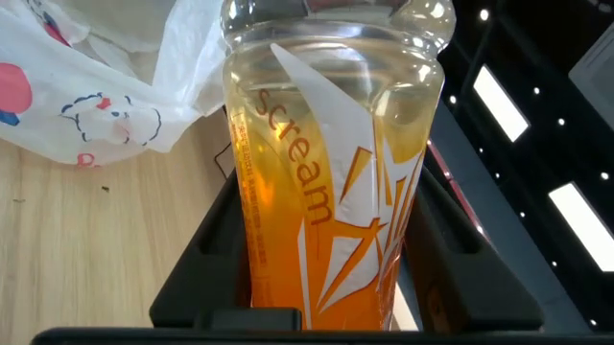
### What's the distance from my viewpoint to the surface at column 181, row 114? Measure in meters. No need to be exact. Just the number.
0.23

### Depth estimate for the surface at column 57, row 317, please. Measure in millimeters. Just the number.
145

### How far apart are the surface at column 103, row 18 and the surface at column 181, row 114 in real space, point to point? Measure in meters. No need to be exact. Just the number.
0.13

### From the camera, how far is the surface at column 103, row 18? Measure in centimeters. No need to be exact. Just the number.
27

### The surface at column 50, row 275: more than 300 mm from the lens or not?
Nope.

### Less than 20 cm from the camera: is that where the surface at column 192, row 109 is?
Nope.

